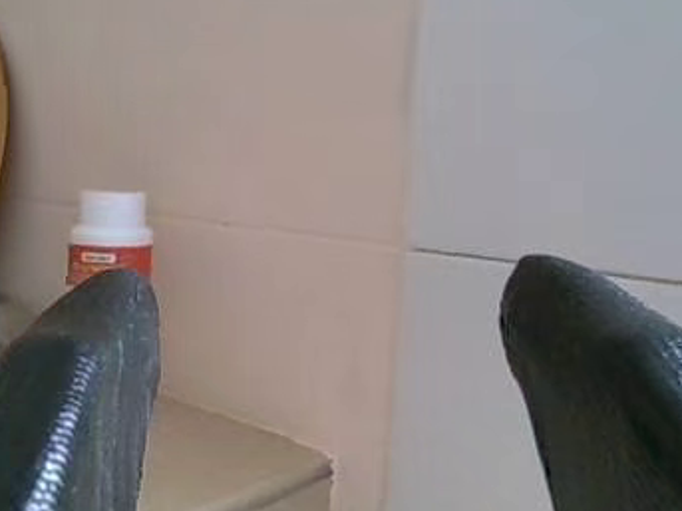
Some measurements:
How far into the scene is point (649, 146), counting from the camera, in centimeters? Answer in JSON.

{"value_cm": 34.6}

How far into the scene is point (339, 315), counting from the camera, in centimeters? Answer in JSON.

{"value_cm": 44.1}

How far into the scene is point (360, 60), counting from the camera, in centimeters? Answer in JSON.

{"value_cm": 42.6}

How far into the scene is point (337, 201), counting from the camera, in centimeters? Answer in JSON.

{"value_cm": 43.9}

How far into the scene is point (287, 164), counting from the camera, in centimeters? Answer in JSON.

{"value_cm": 45.8}

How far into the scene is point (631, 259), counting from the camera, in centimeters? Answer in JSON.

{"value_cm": 35.2}

